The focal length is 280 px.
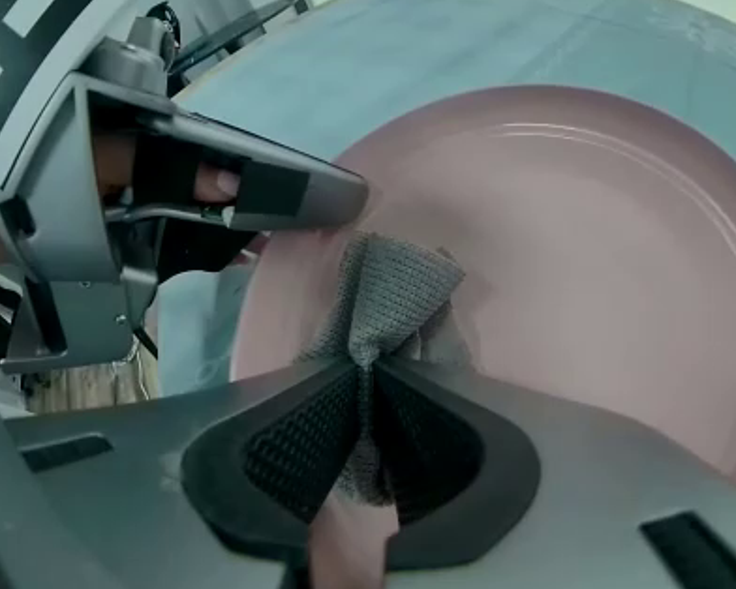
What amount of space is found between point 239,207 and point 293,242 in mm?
43

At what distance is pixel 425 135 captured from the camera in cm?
14.7

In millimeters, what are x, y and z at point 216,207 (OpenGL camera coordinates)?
(-57, 30, -94)

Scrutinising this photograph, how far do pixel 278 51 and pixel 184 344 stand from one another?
0.475m

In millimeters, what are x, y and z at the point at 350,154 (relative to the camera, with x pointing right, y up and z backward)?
(-10, 76, -141)

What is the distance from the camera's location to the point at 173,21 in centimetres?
112.0

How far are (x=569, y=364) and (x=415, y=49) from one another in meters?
0.321

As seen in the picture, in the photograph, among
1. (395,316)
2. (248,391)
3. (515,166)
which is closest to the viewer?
(248,391)

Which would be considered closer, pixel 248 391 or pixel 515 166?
pixel 248 391

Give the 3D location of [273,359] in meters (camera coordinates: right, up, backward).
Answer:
(-0.043, -0.031, -0.129)

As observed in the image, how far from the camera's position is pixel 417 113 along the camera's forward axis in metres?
0.138

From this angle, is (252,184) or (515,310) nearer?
(252,184)

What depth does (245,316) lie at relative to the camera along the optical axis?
12.7 cm

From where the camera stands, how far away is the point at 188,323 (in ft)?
0.604

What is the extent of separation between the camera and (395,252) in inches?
4.48

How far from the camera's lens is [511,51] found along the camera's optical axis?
18.7cm

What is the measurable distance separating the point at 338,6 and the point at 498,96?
566 mm

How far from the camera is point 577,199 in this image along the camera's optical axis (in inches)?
5.09

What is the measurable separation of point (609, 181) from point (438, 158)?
0.331 ft

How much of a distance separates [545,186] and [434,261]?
87mm

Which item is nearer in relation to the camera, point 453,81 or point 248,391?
point 248,391

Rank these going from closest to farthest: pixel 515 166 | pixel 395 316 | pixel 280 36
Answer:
pixel 395 316
pixel 515 166
pixel 280 36

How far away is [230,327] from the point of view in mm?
172
